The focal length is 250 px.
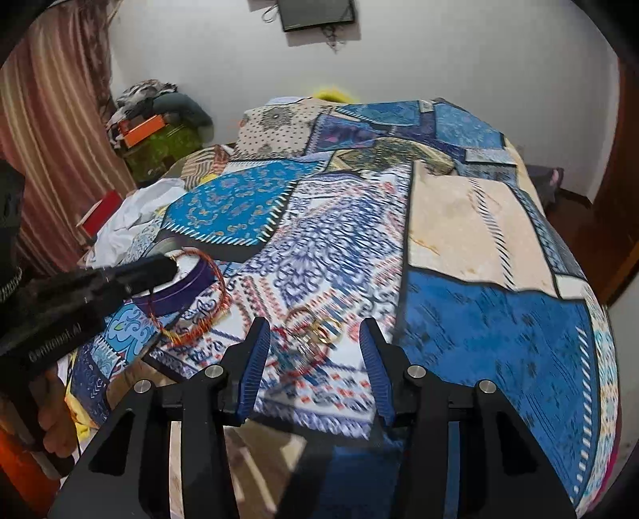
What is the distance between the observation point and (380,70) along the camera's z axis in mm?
1012

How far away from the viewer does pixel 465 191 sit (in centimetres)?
26.4

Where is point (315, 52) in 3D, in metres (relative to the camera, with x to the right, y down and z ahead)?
(0.026, -1.193, 1.009)

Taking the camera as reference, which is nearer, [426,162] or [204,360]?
[204,360]

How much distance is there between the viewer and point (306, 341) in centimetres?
15.6

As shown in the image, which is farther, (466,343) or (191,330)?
(191,330)

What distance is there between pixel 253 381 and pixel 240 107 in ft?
5.773

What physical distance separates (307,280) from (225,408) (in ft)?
0.422

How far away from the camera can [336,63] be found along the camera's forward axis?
3.414ft

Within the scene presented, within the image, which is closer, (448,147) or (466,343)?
(466,343)

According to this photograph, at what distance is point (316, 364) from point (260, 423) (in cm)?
5.0

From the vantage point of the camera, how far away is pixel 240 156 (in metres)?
0.617

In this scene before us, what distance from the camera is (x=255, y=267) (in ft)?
0.674

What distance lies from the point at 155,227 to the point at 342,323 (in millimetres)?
375

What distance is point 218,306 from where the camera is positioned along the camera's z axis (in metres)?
0.191

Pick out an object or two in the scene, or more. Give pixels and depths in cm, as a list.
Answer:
- bedspread (499, 327): 13.4 cm

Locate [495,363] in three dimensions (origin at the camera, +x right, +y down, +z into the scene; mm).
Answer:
(115, 62, 113)

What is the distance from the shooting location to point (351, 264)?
19.1cm
